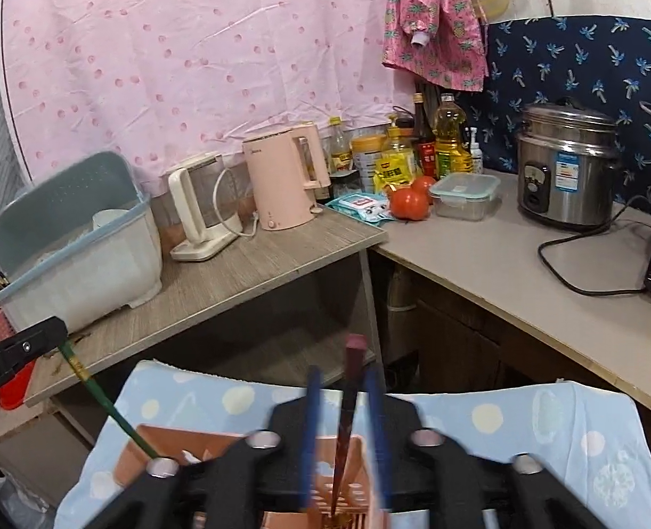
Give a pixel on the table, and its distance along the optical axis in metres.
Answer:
(528, 427), 0.258 metres

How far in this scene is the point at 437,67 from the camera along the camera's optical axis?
87.6 cm

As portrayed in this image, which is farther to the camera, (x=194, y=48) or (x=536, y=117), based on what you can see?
(x=194, y=48)

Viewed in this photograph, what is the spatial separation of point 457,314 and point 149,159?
81.3 cm

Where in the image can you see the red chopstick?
(349, 406)

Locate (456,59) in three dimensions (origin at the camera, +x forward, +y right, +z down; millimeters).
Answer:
(831, 392, -651)

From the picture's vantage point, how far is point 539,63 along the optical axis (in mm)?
645

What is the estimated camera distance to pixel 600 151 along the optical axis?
1.472 feet

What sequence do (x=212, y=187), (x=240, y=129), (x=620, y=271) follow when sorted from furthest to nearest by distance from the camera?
(x=240, y=129)
(x=212, y=187)
(x=620, y=271)

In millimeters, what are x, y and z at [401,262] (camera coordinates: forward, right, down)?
(611, 143, -4)

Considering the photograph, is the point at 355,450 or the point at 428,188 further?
the point at 428,188

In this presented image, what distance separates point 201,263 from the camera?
2.304 ft

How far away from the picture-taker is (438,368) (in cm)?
85.2

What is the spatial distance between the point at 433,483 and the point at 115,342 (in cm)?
59.5

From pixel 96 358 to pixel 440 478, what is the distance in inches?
23.45

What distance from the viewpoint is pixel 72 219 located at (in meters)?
0.626

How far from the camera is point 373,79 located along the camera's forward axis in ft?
3.108

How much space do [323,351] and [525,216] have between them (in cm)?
62.8

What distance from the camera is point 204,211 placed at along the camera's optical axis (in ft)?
2.354
